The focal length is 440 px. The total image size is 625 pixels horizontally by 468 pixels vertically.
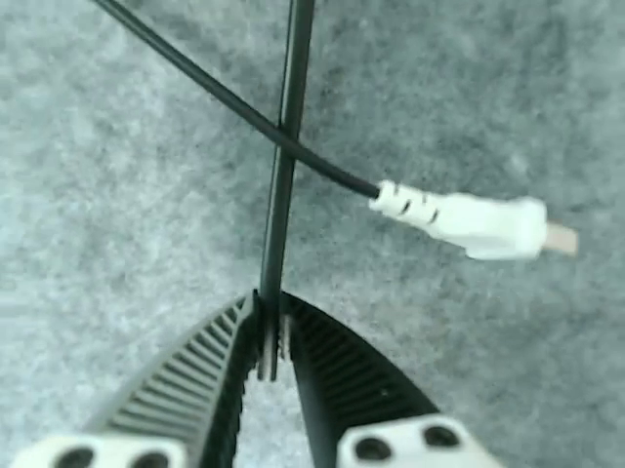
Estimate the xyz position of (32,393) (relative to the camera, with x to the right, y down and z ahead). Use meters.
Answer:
(-0.103, 0.062, 0.169)

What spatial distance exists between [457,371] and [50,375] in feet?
0.48

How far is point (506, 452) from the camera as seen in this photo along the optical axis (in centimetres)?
16.6

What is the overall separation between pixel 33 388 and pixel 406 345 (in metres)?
0.14

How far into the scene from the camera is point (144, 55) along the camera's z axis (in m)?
0.13

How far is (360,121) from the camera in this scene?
135 mm

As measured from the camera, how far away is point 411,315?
14.8 centimetres

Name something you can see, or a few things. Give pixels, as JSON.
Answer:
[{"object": "white two-prong plug", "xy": [479, 222]}]

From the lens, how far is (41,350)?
0.531 feet

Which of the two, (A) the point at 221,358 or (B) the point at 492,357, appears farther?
(B) the point at 492,357

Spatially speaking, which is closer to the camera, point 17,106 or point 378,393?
point 378,393

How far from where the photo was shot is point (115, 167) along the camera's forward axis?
138mm

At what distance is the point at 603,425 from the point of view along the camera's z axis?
0.521ft

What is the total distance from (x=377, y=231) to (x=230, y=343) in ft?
0.20

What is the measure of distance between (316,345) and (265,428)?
0.246ft

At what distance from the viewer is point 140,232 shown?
0.478 ft

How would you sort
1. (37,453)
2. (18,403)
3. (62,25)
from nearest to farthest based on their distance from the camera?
1. (37,453)
2. (62,25)
3. (18,403)

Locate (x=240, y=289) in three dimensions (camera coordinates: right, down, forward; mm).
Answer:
(-22, 20, 153)
